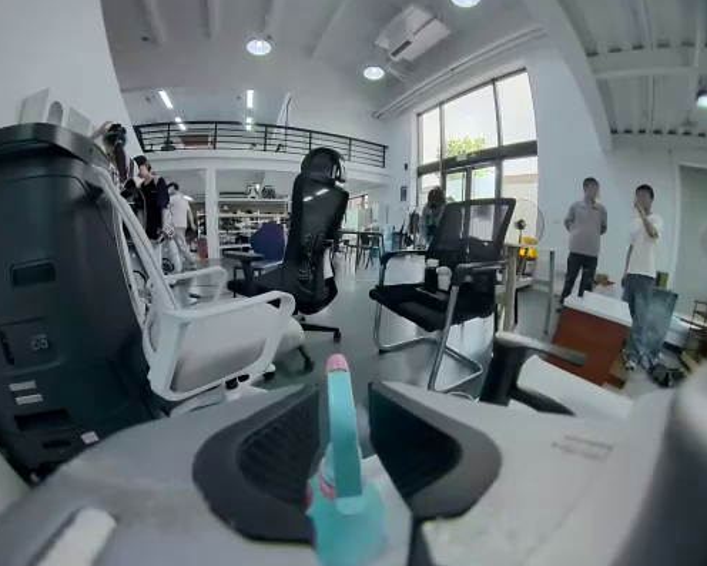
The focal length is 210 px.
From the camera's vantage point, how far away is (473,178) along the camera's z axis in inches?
120.39

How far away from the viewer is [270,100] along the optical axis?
3011mm

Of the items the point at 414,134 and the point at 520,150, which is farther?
the point at 414,134

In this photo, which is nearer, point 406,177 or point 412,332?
point 412,332

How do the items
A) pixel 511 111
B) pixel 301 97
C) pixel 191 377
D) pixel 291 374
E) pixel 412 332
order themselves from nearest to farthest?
pixel 191 377 → pixel 291 374 → pixel 412 332 → pixel 511 111 → pixel 301 97

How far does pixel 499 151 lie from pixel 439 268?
293.6 centimetres

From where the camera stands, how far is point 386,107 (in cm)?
343.1

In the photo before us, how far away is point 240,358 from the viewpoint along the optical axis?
51.4 cm

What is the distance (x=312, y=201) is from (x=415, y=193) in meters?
3.542

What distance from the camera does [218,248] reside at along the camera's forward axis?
10.656 ft

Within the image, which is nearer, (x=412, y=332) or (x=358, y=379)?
(x=358, y=379)

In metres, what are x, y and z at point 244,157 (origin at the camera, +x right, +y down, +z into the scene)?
(-1.799, -2.109, 3.024)

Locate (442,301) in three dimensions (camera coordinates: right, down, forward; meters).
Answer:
(0.379, 0.080, 0.890)

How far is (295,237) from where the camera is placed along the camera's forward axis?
34.45 inches

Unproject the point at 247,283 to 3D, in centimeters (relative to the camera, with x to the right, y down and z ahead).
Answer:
(-48.7, 0.2, 92.3)

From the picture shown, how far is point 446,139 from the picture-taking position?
3.215 m

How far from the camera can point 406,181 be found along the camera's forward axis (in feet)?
12.505

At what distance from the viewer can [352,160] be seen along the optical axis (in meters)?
3.838

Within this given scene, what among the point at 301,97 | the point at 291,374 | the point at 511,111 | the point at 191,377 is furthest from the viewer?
the point at 301,97

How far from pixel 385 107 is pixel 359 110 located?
1.669 feet

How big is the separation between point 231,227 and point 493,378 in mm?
3992

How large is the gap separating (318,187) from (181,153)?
3.647 m

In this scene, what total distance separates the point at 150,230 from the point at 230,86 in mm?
3349
